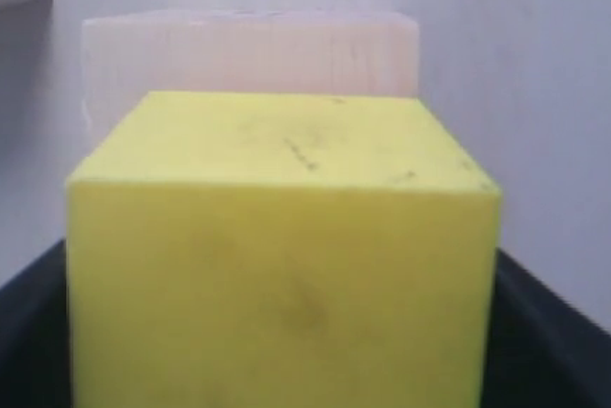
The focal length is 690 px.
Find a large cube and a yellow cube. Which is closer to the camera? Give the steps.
Large cube: at (250, 57), depth ≈ 15.7 cm
Yellow cube: at (281, 291), depth ≈ 8.9 cm
Comparison: 8.9 < 15.7
Closer to the camera: yellow cube
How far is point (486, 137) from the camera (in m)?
0.23
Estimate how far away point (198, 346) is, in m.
0.09
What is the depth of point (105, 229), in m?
0.09
